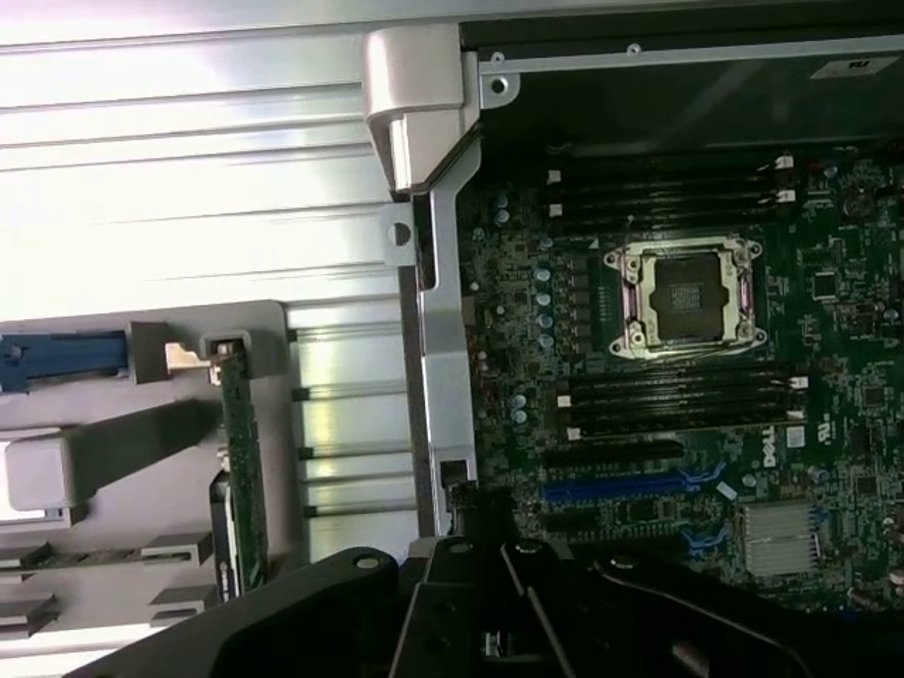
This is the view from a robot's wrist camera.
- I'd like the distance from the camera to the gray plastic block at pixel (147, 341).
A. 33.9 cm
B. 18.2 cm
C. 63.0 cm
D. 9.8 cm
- A
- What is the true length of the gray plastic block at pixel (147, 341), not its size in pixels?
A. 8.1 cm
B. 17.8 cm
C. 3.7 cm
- C
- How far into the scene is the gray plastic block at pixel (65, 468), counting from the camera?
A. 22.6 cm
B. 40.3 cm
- A
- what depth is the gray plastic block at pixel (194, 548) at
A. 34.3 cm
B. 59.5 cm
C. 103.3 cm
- A
